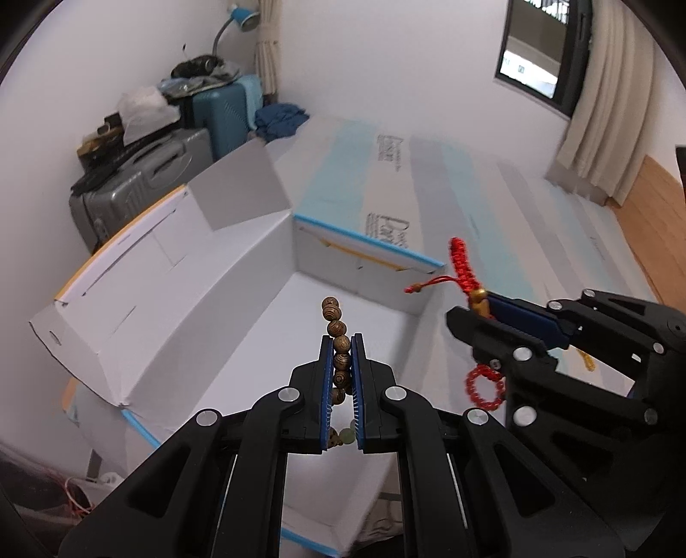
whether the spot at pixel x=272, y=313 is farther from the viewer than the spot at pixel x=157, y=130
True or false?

false

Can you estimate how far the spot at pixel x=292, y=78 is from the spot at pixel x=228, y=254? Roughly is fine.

1059 mm

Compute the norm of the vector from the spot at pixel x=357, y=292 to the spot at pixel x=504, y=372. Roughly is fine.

348 mm

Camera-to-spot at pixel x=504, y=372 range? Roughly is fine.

84 mm

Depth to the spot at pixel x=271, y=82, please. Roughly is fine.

838 mm

